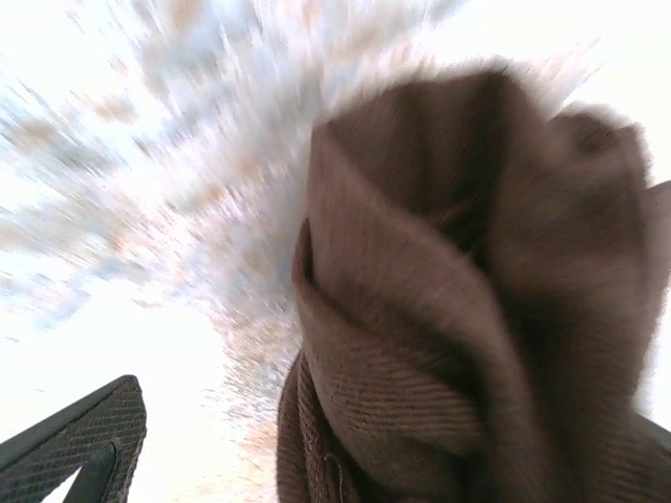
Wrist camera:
Question: Where along the depth axis is the spot at column 191, row 269, counting from the camera? Use cm. Roughly is fine. Leave out the unit.
Answer: 12

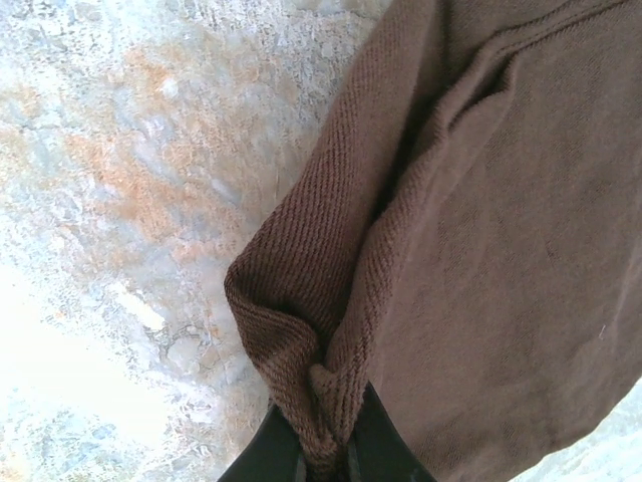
Question: Where along the depth axis is the spot at column 502, row 431, counting from the camera? Use cm. Roughly is fine. Leave out the unit.
Answer: 24

